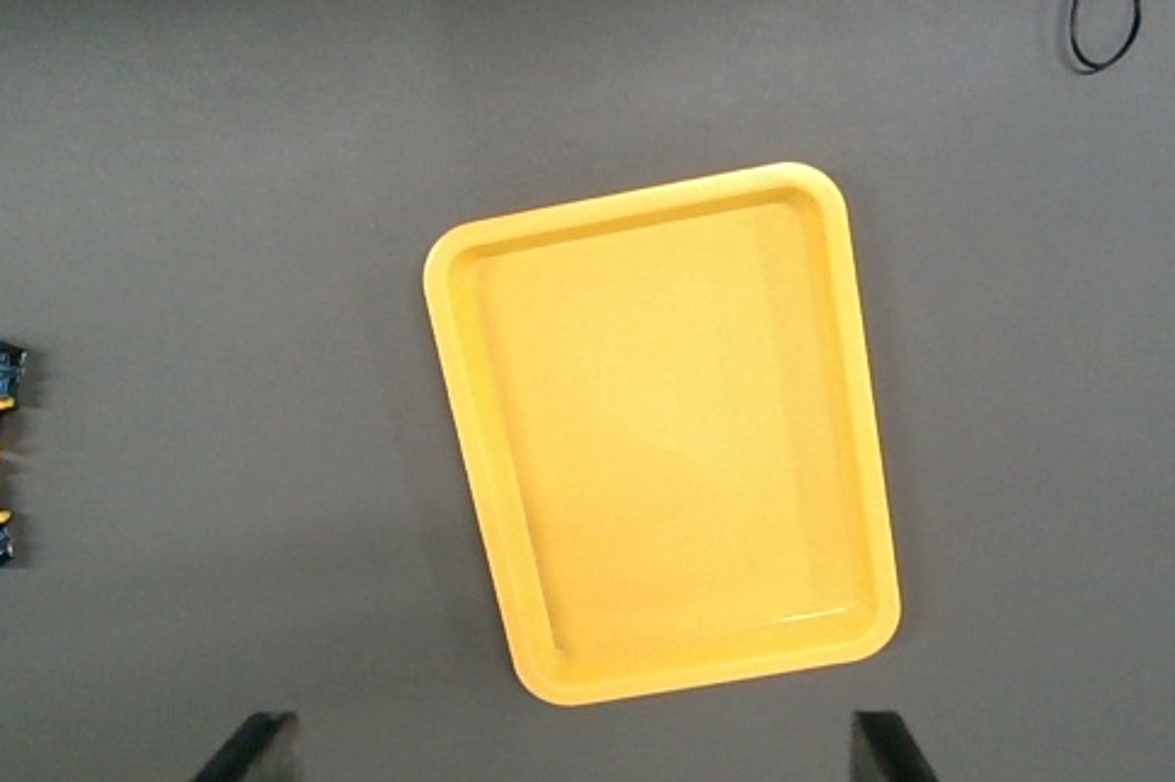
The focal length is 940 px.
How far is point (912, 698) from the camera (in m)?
0.674
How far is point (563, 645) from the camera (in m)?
0.672
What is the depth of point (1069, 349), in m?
0.614
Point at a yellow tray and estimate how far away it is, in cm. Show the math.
Pixel: (652, 349)
Edge pixels: (626, 194), (707, 684)
Size in pixels = √((707 - 626)² + (684 - 194)²) = 497 px
Real size ≈ 33.6 cm
Depth = focal length × real size / size in pixels = 940 × 33.6 / 497 = 63.5 cm
